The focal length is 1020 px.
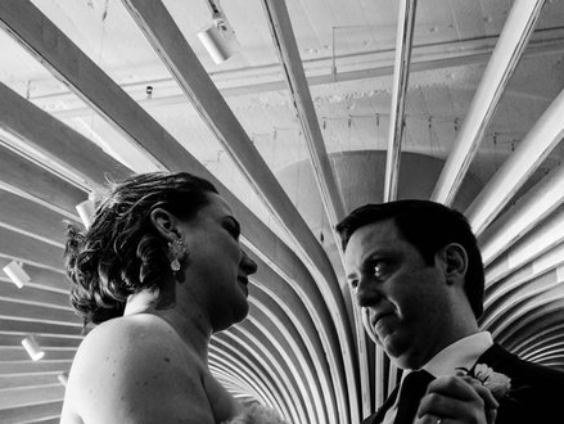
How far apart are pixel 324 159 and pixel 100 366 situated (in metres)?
5.33

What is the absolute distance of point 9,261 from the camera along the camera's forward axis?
7752 millimetres

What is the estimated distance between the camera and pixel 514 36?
5442 millimetres

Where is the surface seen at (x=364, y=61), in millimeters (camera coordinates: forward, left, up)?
(9377, -758, 1399)

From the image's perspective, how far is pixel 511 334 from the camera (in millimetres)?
9292

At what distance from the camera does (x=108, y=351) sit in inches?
69.1

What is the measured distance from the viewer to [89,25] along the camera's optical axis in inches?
364

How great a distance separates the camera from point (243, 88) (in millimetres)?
9603

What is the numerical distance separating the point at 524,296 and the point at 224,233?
6915mm

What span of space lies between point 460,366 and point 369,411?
6.81 metres

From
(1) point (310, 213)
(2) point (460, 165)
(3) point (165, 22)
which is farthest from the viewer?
(1) point (310, 213)

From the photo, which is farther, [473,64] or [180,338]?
[473,64]

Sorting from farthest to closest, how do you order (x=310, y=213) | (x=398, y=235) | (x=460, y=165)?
1. (x=310, y=213)
2. (x=460, y=165)
3. (x=398, y=235)

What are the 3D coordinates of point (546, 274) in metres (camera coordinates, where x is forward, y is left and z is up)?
(8.67, -2.29, -0.55)

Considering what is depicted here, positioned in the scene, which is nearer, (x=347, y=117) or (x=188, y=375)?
(x=188, y=375)

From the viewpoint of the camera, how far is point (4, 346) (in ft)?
32.1

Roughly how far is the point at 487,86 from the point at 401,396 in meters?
4.41

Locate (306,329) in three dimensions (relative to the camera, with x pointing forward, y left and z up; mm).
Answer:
(9026, -222, -1023)

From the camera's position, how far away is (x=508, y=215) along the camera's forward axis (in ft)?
25.9

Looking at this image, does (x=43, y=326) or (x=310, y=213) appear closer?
(x=43, y=326)

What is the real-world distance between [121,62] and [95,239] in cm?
786

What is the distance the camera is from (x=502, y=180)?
7105mm

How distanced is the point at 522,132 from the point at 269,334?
3.37 meters
